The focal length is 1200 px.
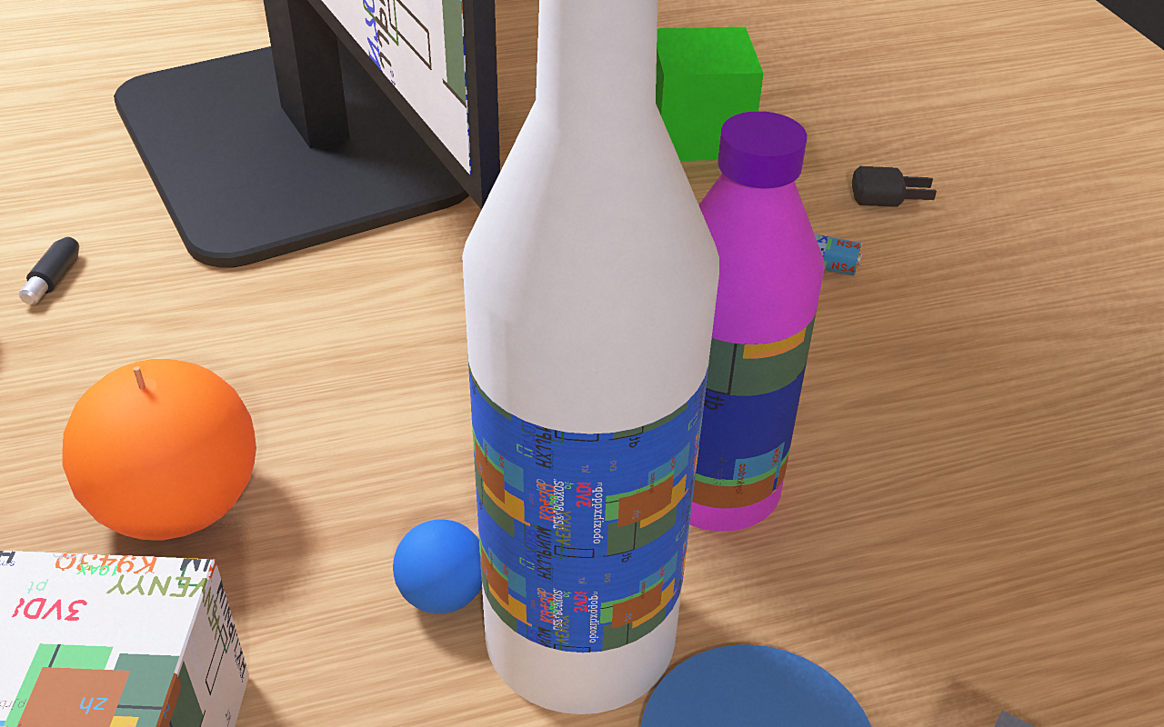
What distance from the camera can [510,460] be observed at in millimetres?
371

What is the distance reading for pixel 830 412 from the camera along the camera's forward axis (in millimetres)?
576

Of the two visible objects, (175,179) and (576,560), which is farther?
(175,179)

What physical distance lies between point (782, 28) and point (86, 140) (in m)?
0.480

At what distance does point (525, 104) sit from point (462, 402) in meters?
0.280

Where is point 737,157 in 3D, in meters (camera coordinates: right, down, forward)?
(0.053, -0.071, 0.415)

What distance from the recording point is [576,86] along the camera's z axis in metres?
0.302

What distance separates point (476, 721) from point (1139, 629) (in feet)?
0.880

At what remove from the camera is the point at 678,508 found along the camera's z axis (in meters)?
0.398

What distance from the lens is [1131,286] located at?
2.142ft

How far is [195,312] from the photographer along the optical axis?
0.623 meters

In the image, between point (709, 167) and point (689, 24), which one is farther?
point (689, 24)

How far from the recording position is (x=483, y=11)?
0.404 m

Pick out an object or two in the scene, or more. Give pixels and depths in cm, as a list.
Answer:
- cube [704, 84]: 70.4 cm
- bottle [755, 320]: 44.0 cm

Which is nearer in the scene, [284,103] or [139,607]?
[139,607]

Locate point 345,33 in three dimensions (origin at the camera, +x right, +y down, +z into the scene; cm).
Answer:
(-10.7, -15.0, 54.5)

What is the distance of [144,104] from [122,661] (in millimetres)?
472

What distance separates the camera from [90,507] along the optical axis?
0.479m
